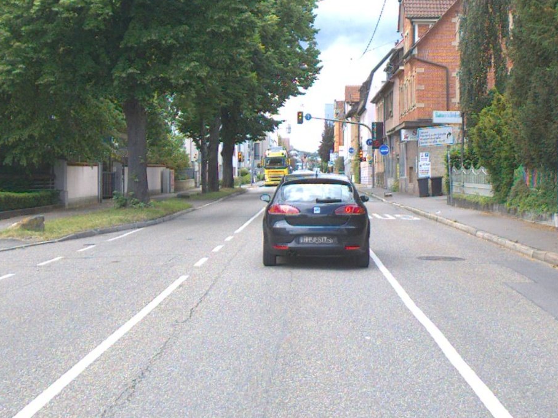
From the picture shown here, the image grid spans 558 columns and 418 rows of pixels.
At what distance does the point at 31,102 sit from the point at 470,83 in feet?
63.1

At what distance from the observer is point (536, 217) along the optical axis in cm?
2656

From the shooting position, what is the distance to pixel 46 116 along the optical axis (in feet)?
124

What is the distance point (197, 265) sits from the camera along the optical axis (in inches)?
657

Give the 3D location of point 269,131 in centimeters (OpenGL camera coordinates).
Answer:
(-75, 557, -7455)

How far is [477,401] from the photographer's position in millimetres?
6768

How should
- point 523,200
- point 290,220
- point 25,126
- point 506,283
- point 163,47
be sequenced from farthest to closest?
point 25,126 → point 163,47 → point 523,200 → point 290,220 → point 506,283

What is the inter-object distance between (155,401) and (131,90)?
26629mm

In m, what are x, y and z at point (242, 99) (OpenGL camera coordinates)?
(-2.38, 6.79, -64.39)

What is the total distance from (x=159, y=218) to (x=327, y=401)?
26.2m

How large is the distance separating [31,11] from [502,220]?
1633cm

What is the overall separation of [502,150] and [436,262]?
46.0ft

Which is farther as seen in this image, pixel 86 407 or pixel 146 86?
pixel 146 86

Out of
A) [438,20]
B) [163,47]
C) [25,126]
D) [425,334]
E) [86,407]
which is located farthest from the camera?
[438,20]

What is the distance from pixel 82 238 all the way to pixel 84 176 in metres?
18.5

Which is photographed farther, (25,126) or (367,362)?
(25,126)

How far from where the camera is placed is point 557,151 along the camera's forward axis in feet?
76.6

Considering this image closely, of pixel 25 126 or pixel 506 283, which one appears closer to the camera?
pixel 506 283

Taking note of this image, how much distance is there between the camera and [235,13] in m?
33.3

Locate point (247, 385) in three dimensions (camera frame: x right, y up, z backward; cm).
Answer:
(-23, -123, -732)

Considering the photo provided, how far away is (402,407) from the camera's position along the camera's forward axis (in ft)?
21.4

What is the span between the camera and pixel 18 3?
3011 centimetres

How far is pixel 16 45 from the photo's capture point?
31631mm
